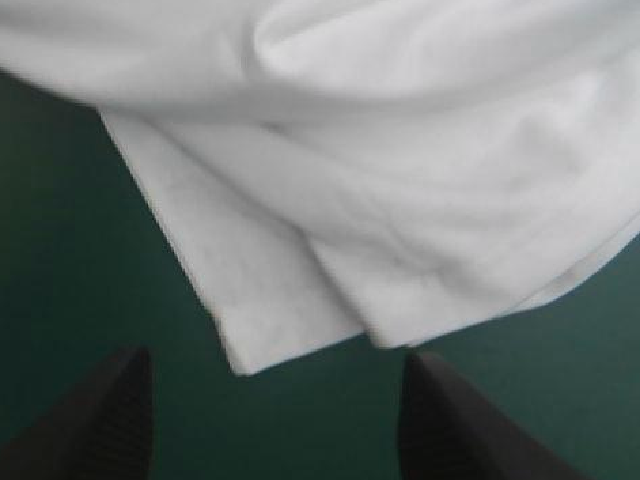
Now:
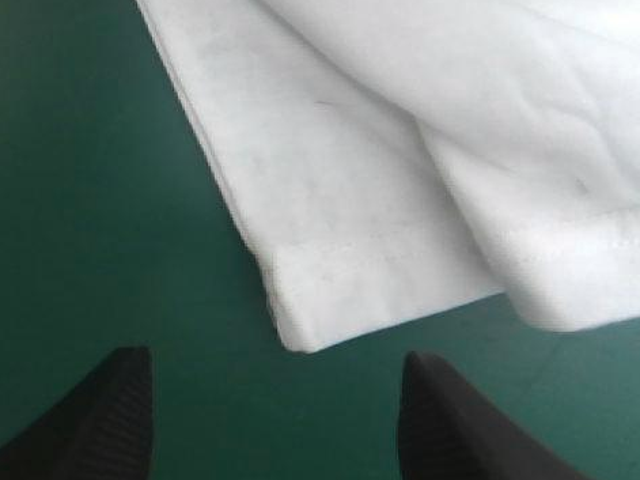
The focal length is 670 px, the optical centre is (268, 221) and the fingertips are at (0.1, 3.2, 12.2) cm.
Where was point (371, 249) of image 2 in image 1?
[286, 304]
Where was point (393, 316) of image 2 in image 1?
[303, 347]
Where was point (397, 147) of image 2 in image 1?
[295, 241]
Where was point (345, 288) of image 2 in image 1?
[270, 331]
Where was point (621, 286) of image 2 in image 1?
[424, 318]
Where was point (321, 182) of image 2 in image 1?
[250, 264]
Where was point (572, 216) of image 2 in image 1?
[394, 278]
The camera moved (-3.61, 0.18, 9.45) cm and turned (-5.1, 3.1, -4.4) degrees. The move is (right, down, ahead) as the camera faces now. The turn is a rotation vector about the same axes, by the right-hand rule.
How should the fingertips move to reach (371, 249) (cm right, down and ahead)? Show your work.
Match in image 1: (286, 304)
Lens distortion: small
With the camera's turn undone = (286, 304) rotated by (5.1, -3.1, 4.4) degrees = (246, 244)
Parallax in x = 246 − 371 = -125 px
Pixels from centre = 246 − 268 = -22 px
Depth = (focal length × move right − pixels from centre × move ahead) / parallax = (670 × (-3.61) − (-22) × 9.45) / (-125) = (-2418.7 − (-207.9)) / (-125) = -2210.8 / (-125) = 17.7 cm
Right of the camera = (x − centre x) × depth / focal length = (371 − 268) × 17.7 / 670 = 2.7 cm
Down from the camera = (y − centre y) × depth / focal length = (249 − 221) × 17.7 / 670 = 0.7 cm
From the fingertips = (right, down, depth) − fingertips = (2.7, 0.7, 17.7) − (0.1, 3.2, 12.2) = (2.6, -2.5, 5.5) cm
Would closing now pinch that exact spot? no
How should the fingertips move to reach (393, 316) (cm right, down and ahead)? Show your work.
Match in image 1: (303, 347)
Lens distortion: small
With the camera's turn undone = (303, 347) rotated by (5.1, -3.1, 4.4) degrees = (259, 287)
Parallax in x = 259 − 393 = -134 px
Pixels from centre = 259 − 268 = -9 px
Depth = (focal length × move right − pixels from centre × move ahead) / parallax = (670 × (-3.61) − (-9) × 9.45) / (-134) = (-2418.7 − (-85.05)) / (-134) = -2333.65 / (-134) = 17.4 cm
Right of the camera = (x − centre x) × depth / focal length = (393 − 268) × 17.4 / 670 = 3.2 cm
Down from the camera = (y − centre y) × depth / focal length = (316 − 221) × 17.4 / 670 = 2.5 cm
From the fingertips = (right, down, depth) − fingertips = (3.2, 2.5, 17.4) − (0.1, 3.2, 12.2) = (3.1, -0.7, 5.2) cm
Would closing now pinch that exact spot? no
